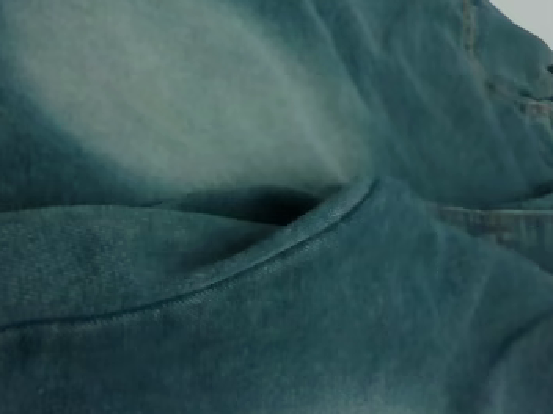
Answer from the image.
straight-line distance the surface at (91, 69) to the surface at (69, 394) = 11 cm.
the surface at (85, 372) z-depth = 23 cm.
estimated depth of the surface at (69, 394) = 22 cm.
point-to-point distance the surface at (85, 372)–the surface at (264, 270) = 6 cm.
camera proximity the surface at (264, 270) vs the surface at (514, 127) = The surface at (264, 270).
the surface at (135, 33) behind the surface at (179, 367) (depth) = 5 cm.
